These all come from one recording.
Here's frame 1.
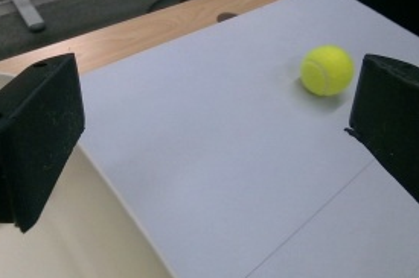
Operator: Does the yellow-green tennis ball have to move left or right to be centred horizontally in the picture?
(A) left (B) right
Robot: (A)
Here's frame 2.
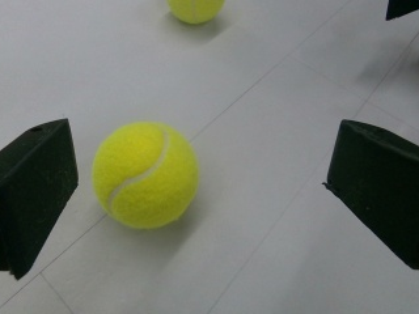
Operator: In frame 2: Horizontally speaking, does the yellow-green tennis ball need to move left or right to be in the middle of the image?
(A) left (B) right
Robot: (B)
